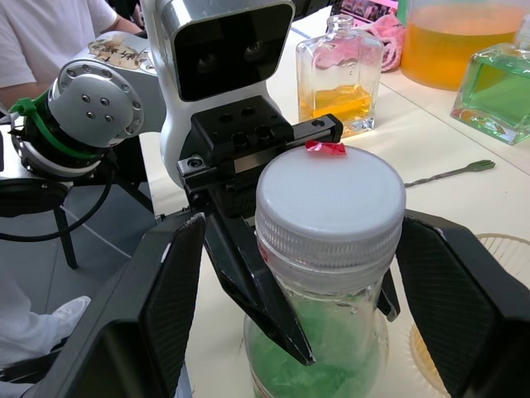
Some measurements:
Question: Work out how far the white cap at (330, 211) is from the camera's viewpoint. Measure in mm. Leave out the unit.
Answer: 78

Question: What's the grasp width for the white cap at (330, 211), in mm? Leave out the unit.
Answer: 37

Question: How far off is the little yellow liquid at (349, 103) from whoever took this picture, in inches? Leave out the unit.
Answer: 16.2

